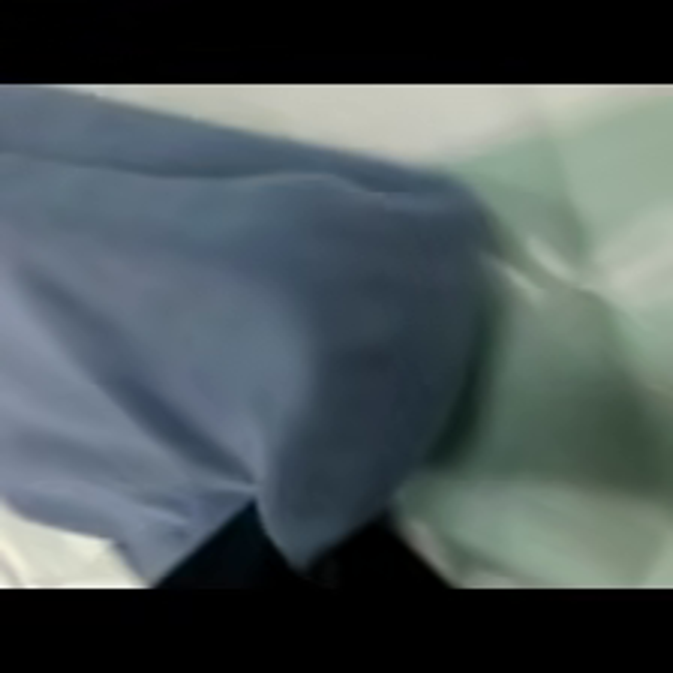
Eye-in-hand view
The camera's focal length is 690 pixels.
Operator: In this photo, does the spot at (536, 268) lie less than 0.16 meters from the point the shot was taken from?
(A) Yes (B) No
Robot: A
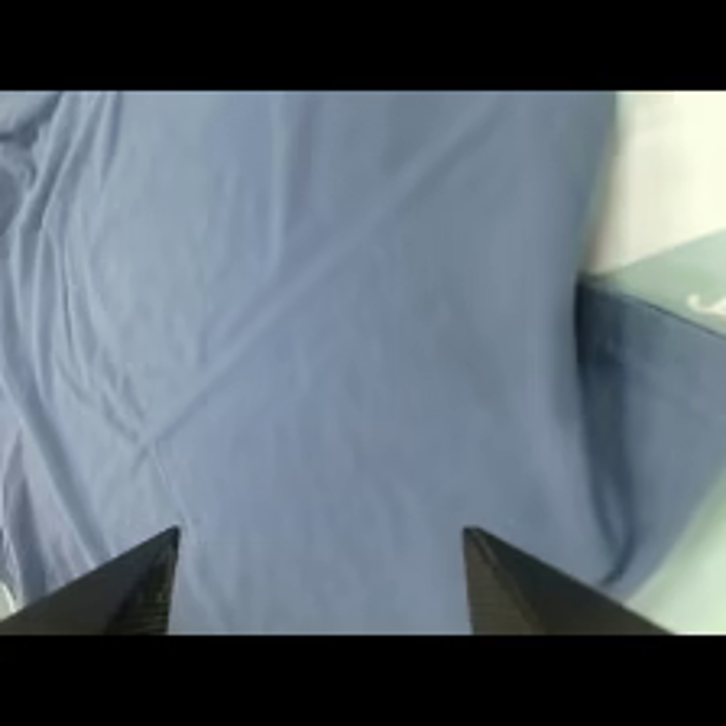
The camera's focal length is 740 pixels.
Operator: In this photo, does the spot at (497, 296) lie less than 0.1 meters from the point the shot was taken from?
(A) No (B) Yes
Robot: A
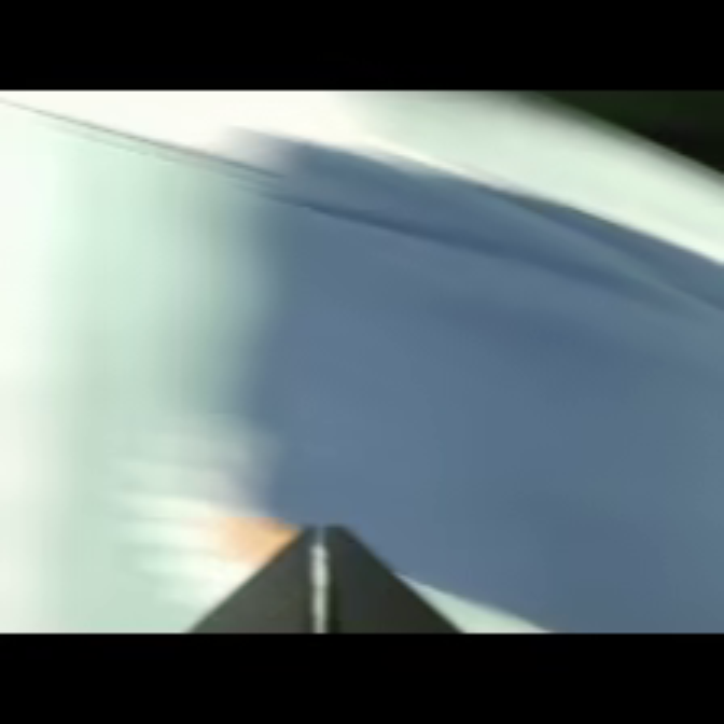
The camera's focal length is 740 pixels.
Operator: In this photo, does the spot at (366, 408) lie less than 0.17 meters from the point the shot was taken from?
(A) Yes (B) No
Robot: B
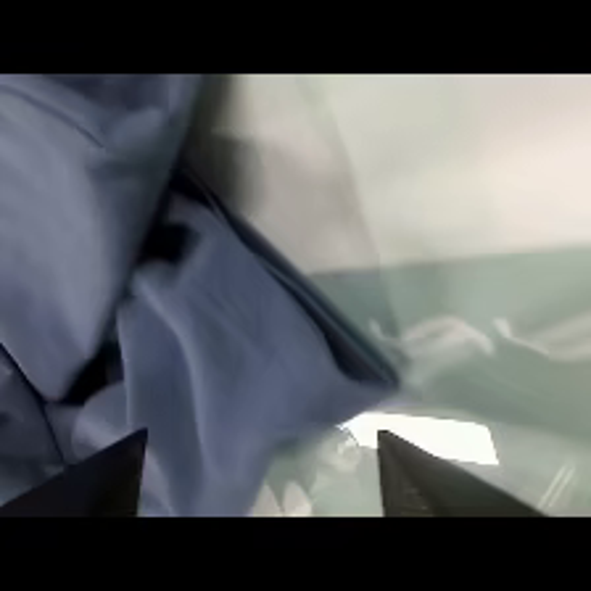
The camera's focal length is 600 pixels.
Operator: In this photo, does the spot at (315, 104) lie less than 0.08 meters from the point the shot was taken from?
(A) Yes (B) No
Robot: B
